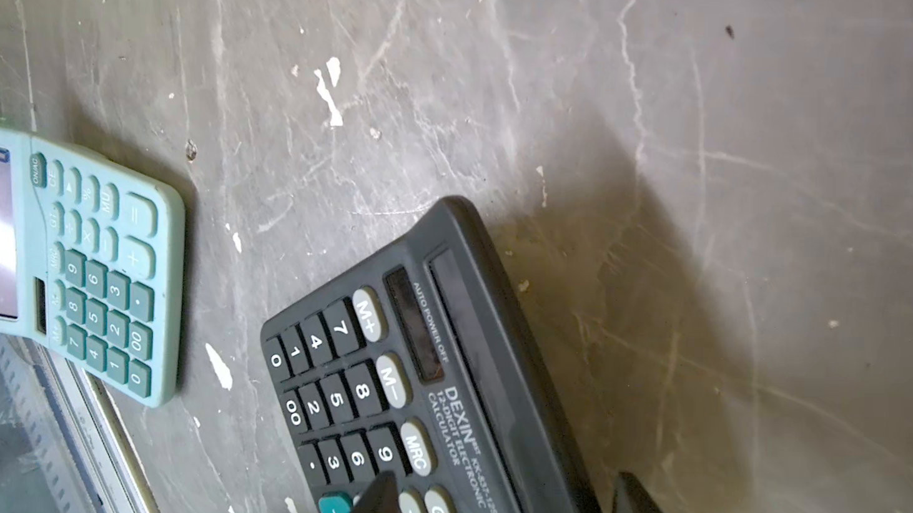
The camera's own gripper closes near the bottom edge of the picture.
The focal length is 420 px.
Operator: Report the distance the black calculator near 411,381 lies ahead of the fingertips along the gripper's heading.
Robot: Roughly 3.9 cm
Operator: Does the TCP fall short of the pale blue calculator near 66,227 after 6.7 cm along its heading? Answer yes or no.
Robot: Yes
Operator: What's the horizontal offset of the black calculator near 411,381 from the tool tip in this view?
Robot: 2.7 cm left
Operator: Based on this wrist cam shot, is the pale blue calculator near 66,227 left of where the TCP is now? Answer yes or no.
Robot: Yes
